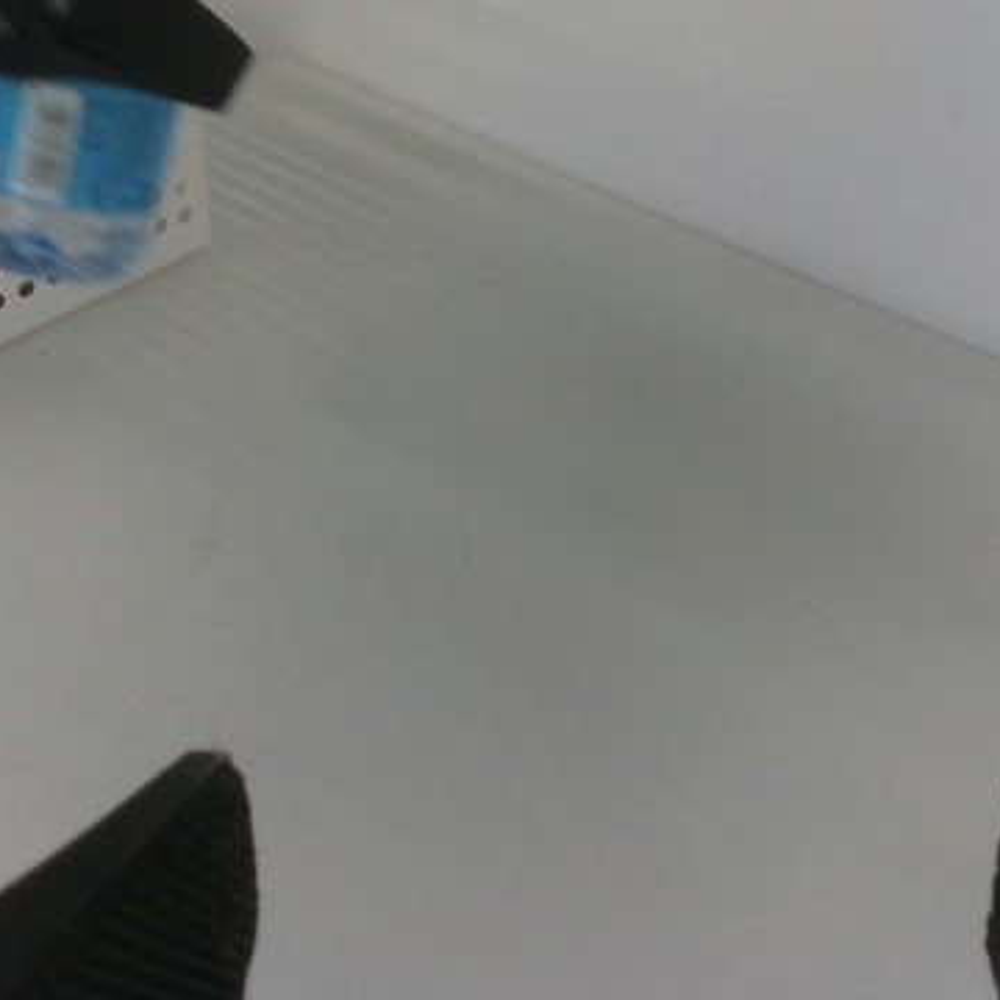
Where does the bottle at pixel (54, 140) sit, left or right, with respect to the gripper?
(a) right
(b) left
(b) left
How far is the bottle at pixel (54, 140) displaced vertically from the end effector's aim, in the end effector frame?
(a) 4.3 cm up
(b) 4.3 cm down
(a) 4.3 cm up
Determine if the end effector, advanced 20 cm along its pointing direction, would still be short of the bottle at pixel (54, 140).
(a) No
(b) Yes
(b) Yes
